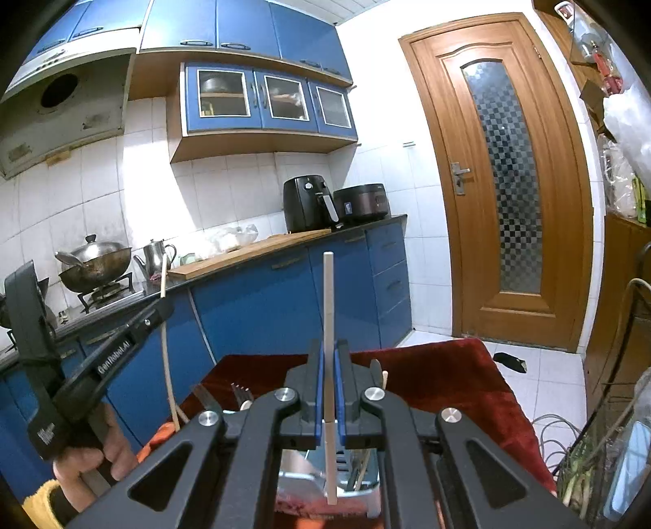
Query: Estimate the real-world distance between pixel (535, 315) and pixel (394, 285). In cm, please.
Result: 87 centimetres
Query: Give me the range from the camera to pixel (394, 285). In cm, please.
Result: 143 centimetres
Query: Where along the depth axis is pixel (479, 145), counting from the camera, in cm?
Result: 97 centimetres
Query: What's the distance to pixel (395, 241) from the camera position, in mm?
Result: 1400 millimetres
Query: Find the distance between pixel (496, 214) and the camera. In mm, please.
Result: 1046 millimetres
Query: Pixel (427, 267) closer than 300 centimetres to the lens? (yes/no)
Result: yes
